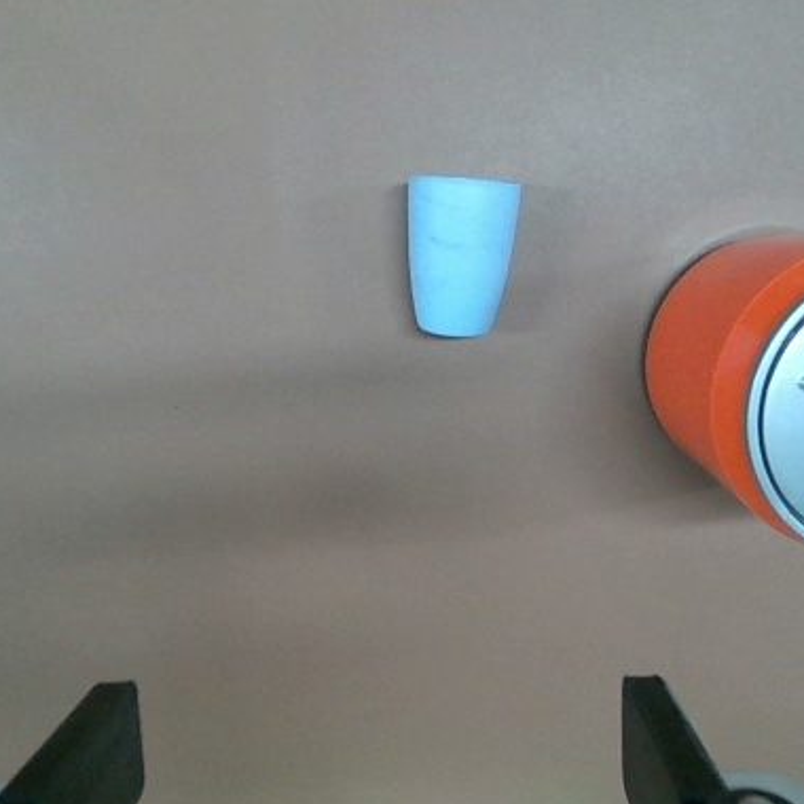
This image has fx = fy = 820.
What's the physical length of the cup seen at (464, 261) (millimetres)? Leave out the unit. 111
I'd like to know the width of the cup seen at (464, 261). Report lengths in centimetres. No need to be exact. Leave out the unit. 7
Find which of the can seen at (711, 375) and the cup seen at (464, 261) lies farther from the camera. cup
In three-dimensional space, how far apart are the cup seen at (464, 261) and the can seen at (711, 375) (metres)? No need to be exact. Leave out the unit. 0.18
